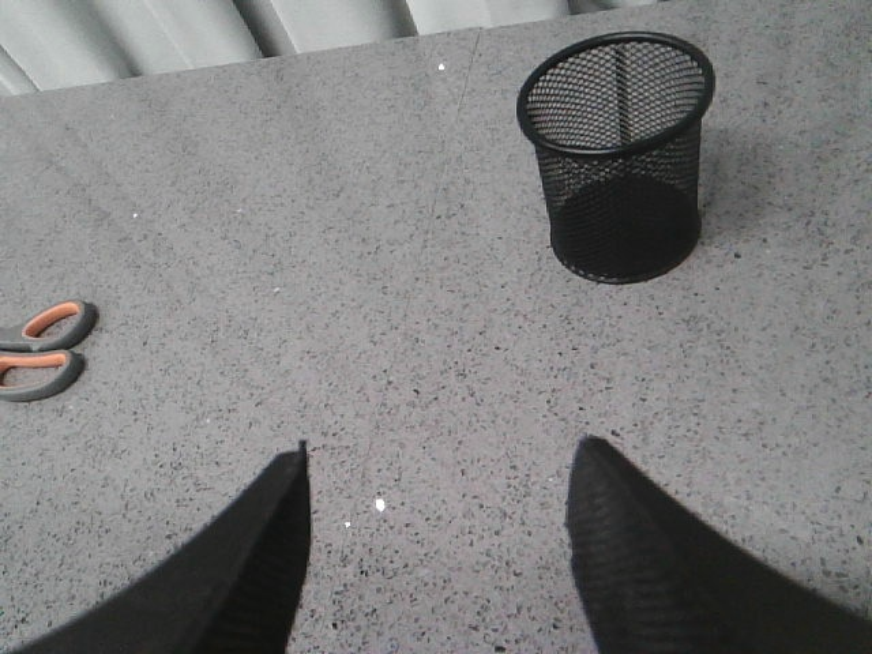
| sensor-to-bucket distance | 286 mm |
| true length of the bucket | 125 mm |
